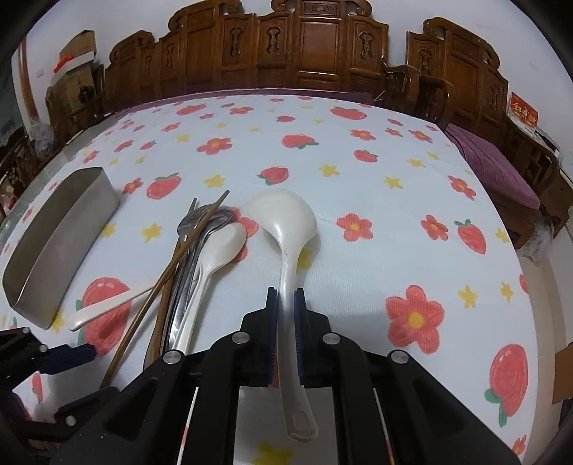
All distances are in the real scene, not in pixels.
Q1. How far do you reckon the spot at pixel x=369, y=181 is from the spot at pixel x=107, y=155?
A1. Around 51.2 centimetres.

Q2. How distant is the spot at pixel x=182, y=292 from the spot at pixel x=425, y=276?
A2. They're about 19.8 centimetres apart.

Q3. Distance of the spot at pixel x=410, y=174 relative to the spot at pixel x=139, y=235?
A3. About 34.0 centimetres.

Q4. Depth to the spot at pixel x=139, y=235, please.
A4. 19.4 centimetres or so.

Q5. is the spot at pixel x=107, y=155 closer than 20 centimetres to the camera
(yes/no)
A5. no

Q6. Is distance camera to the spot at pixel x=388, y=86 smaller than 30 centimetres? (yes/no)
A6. no

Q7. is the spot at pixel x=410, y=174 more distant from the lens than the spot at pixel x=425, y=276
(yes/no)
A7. yes

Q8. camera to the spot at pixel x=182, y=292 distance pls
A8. Somewhere near 14.8 centimetres.

